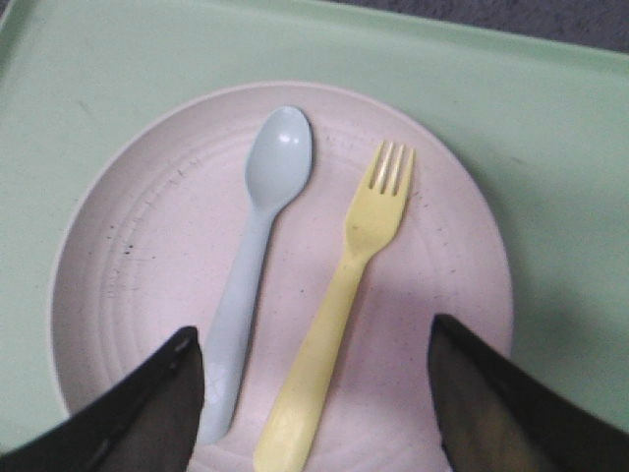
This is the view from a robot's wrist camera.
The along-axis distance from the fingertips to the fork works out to 13 cm.
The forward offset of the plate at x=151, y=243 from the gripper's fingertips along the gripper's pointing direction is 13 cm.
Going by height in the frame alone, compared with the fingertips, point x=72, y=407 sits lower.
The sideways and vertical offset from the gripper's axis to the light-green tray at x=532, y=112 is 11 cm right and 4 cm up.
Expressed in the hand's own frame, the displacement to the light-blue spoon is 2 cm left, 2 cm up and 14 cm forward.
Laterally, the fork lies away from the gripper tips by 3 cm right.
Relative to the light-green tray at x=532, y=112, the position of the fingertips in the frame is lower.
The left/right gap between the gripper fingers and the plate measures 8 cm left.
